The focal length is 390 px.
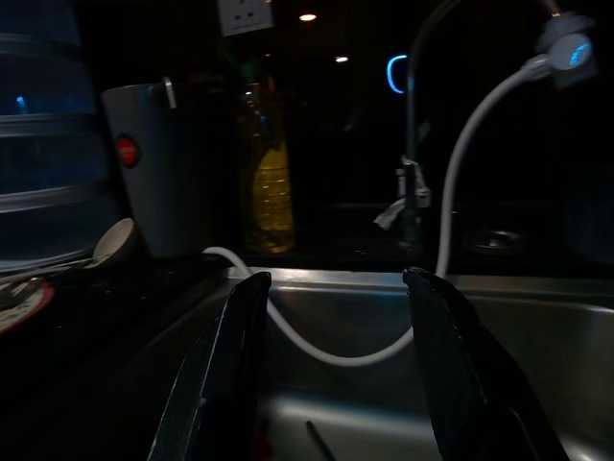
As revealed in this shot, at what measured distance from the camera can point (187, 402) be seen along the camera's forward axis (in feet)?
0.215

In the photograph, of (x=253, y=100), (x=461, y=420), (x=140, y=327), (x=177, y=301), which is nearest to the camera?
(x=461, y=420)

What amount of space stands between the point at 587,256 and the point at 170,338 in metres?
0.473

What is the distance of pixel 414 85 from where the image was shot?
0.433 meters

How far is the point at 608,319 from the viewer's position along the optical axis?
1.324 ft

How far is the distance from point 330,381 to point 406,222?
221 millimetres

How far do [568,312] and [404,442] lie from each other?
234mm

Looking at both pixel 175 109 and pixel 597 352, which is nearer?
pixel 597 352

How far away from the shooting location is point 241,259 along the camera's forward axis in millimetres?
536

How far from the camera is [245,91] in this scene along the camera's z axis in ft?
1.696

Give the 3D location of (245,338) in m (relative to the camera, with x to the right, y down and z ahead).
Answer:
(-0.012, 0.022, 0.076)

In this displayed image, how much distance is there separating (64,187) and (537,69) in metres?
0.592

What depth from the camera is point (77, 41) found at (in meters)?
0.571

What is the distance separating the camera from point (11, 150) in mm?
535

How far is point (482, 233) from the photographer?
490 millimetres

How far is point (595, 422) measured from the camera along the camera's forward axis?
0.417m

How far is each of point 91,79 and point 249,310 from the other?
645 mm

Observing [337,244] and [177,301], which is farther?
[337,244]

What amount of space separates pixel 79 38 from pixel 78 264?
1.100 feet

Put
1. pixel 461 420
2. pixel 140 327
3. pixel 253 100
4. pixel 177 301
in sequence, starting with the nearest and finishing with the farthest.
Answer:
1. pixel 461 420
2. pixel 140 327
3. pixel 177 301
4. pixel 253 100

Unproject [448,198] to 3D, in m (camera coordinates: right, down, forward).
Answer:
(0.157, -0.029, 0.430)

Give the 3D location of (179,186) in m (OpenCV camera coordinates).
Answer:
(-0.173, -0.052, 0.528)
